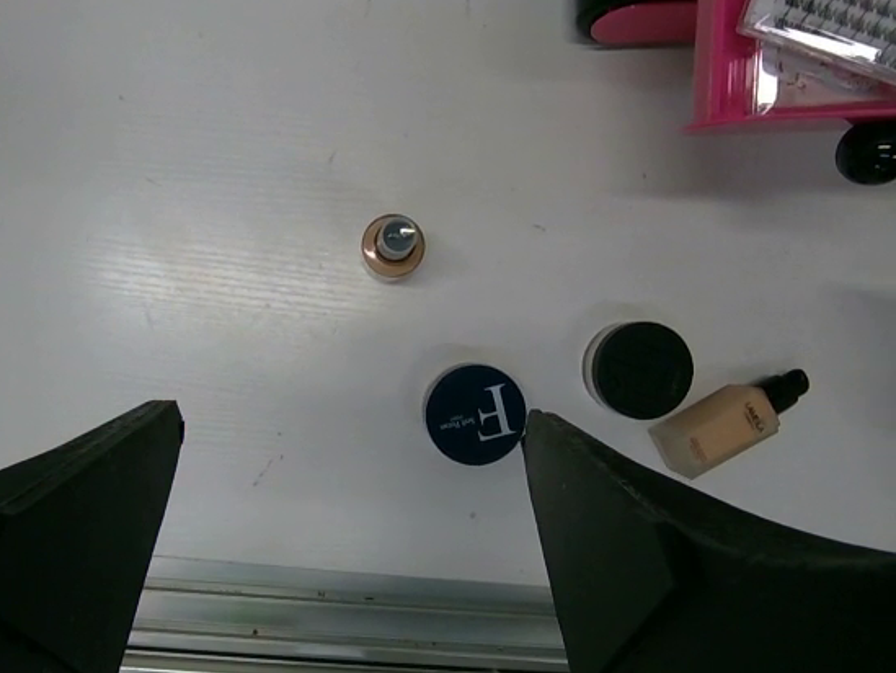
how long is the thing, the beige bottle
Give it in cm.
10 centimeters.
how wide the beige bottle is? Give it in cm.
4 centimeters.
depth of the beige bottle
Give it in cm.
40 centimeters.
